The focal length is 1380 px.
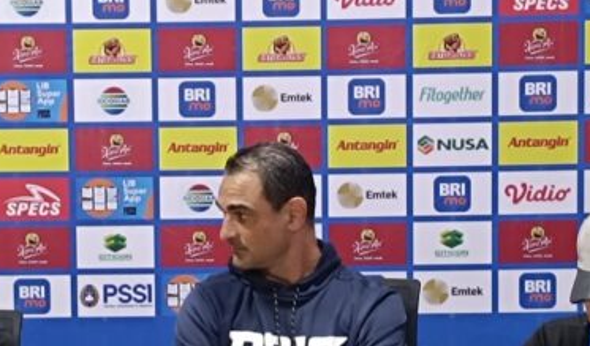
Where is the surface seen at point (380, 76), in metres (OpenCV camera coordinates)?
(0.26, -0.29, 4.20)

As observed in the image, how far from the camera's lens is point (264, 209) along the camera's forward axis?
3.27 metres

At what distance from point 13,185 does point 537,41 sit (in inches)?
65.0

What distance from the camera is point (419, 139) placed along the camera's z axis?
13.9 feet

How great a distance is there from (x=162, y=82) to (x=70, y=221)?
512 millimetres

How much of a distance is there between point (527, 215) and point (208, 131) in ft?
3.31

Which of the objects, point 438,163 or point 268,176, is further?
point 438,163

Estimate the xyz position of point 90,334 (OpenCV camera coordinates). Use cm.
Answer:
(-63, 50, 427)

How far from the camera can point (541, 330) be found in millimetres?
2938

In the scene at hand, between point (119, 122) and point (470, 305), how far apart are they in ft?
3.99

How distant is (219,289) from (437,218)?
3.62 feet

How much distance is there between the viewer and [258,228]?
3.28 meters

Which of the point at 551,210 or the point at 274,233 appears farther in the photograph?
the point at 551,210

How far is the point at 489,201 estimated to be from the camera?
13.9ft

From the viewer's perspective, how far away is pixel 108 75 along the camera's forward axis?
13.7 feet

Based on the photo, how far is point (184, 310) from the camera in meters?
3.30

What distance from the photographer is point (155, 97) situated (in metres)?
4.20

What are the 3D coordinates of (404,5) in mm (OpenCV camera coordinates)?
(328, -504, 4182)

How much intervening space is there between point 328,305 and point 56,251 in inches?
48.6

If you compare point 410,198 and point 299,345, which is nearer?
point 299,345

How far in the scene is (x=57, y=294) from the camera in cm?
425
